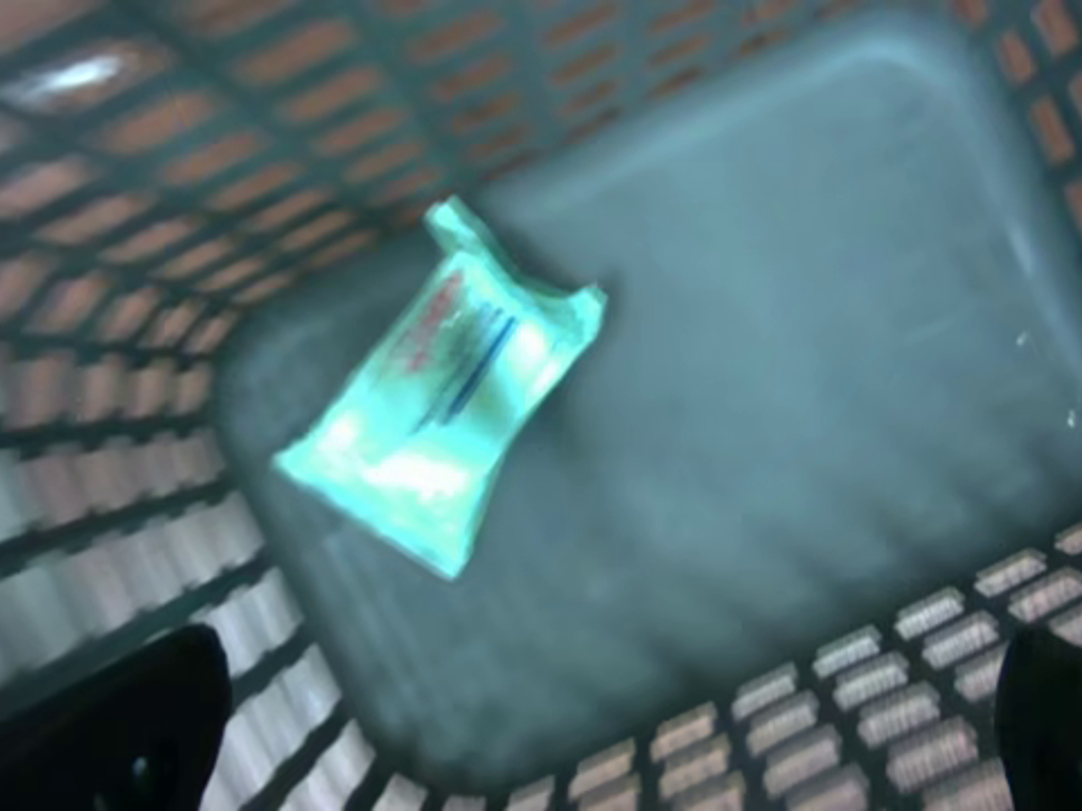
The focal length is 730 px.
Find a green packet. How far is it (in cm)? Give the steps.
Position in the image: (400, 451)
Edge pixels: (364, 522), (515, 276)
Size in the image = sqrt((515 - 364)**2 + (522 - 276)**2) = 289 px
True size ~ 12.0 cm
Distance from the camera = focal length * true size / size in the image = 730 * 12.0 / 289 = 30.3 cm
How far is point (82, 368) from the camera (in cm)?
22.5
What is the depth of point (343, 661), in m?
0.310
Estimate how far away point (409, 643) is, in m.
0.315
